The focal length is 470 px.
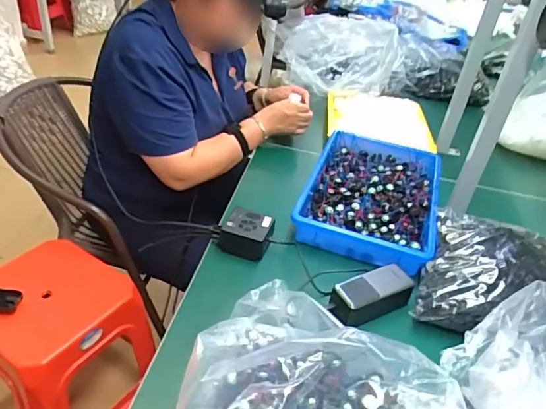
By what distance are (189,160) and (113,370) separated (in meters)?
0.792

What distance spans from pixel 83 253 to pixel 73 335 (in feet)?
0.889

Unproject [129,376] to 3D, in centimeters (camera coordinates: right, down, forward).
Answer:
(-43.9, 52.6, 145.0)

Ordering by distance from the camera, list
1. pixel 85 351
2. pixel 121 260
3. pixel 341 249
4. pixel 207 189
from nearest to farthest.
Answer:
pixel 341 249, pixel 85 351, pixel 207 189, pixel 121 260

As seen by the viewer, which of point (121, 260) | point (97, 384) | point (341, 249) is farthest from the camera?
point (97, 384)

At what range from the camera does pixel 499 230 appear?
77.7cm

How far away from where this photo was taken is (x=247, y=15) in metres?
0.924

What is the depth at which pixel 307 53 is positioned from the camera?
1.720 meters

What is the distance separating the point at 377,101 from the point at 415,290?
0.741 metres

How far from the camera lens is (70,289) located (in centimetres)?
106.7

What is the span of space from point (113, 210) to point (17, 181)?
1.412m

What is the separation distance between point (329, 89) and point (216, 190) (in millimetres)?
534

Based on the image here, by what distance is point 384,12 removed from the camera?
2.354 meters

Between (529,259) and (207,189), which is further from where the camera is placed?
(207,189)

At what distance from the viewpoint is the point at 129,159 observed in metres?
1.077

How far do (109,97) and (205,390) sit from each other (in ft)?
2.431

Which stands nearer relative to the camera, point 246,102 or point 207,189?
point 207,189

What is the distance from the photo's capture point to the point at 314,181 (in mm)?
954

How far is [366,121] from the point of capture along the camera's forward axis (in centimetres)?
131.9

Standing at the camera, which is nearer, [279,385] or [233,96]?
[279,385]

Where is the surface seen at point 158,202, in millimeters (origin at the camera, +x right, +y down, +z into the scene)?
(-273, -4, 1129)

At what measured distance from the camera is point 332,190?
0.940 meters

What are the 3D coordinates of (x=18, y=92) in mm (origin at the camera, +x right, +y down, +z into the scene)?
(-716, -315, 1334)
